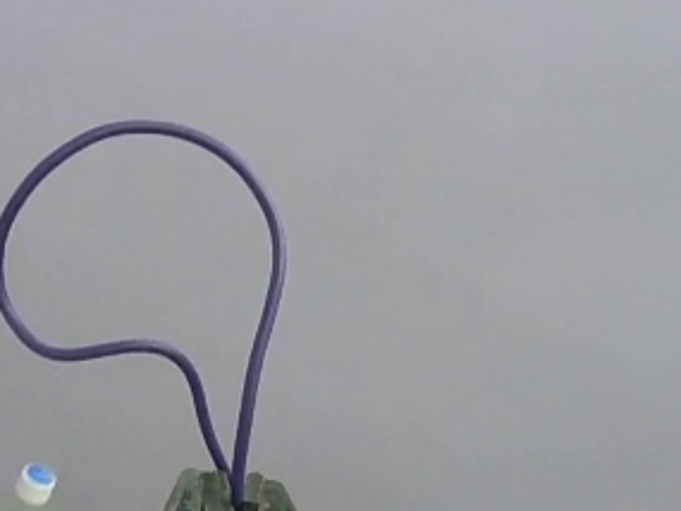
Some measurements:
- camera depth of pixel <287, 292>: 85.0 cm.
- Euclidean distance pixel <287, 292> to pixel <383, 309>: 8.9 cm.
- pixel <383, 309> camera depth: 82.4 cm.
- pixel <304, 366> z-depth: 85.7 cm.
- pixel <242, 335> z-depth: 87.0 cm.
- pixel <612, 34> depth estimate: 73.8 cm.
